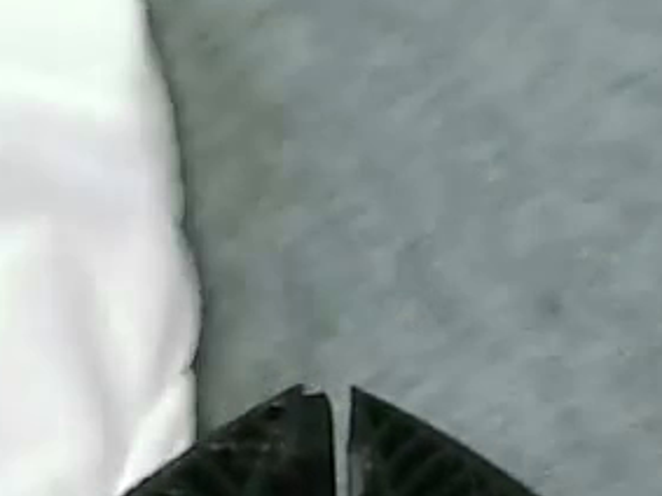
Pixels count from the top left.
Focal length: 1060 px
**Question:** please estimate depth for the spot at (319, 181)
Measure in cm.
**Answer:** 25.6

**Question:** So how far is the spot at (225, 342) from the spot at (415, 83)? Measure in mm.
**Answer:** 78

